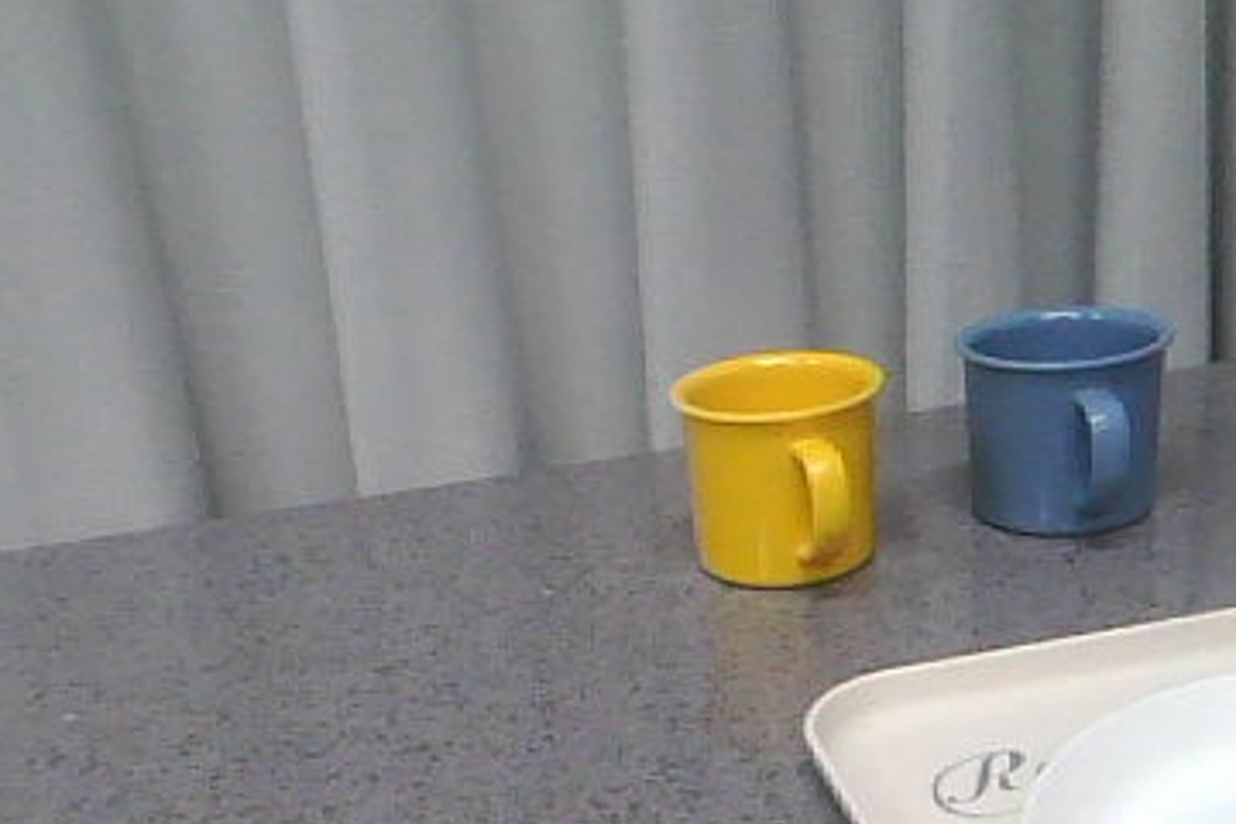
The scene depth at the blue mug seen at [1066, 379] is 605 mm.
The span of the blue mug seen at [1066, 379] from edge to edge is 67 mm.
